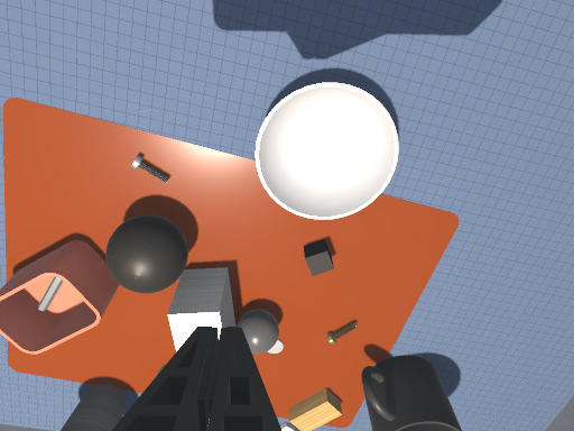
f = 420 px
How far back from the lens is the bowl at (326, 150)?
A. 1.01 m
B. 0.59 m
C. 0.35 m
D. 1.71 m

C.

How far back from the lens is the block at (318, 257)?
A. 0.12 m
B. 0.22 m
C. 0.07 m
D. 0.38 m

D.

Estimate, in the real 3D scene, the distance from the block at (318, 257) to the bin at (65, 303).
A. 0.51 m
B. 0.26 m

B.

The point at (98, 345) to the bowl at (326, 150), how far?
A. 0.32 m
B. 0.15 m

A.

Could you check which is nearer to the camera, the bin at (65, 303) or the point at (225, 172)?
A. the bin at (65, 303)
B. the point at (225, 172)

B.

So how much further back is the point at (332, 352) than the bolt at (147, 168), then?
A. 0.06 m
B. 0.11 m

B.

